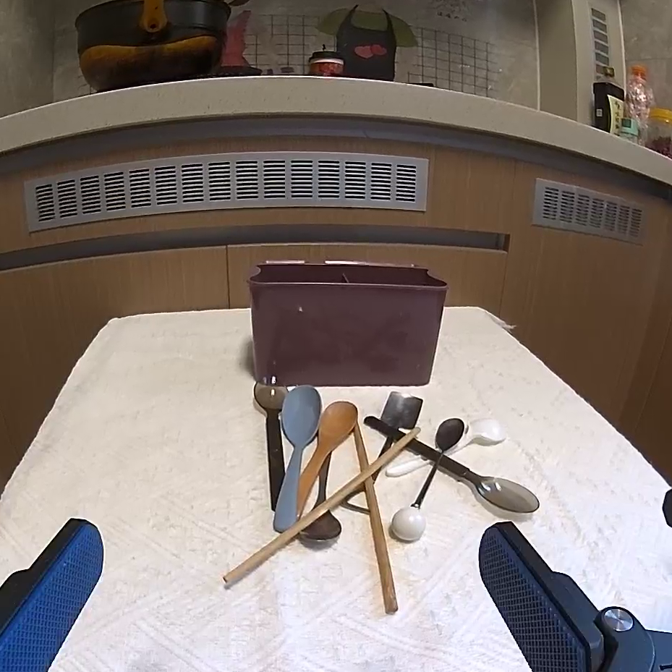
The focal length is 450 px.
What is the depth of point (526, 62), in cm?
91.0
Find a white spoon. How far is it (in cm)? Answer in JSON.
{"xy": [487, 431], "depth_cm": 35.5}
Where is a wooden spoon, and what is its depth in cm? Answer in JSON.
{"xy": [338, 418], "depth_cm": 37.4}
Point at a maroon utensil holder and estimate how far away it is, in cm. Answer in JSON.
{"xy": [325, 323], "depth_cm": 40.6}
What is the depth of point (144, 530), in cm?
27.3
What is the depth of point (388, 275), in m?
0.457
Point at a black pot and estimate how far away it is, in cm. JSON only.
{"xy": [116, 52], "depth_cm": 56.8}
